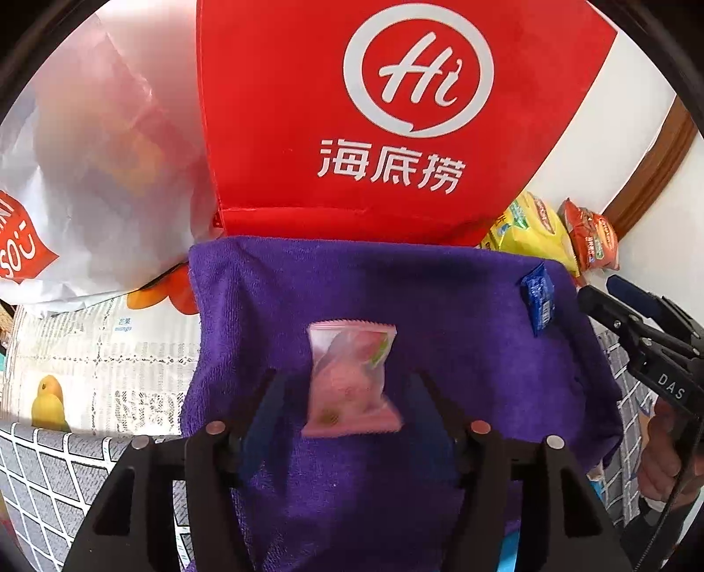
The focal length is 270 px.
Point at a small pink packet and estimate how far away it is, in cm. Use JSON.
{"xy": [348, 402], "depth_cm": 14.2}
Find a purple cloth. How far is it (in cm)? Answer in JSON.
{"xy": [346, 503], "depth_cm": 12.6}
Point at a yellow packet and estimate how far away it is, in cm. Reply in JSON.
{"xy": [531, 229], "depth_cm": 23.9}
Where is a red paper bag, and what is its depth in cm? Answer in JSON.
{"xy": [365, 120], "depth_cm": 12.2}
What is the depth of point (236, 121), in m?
0.109
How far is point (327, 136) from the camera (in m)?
0.129
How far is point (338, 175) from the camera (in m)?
0.154
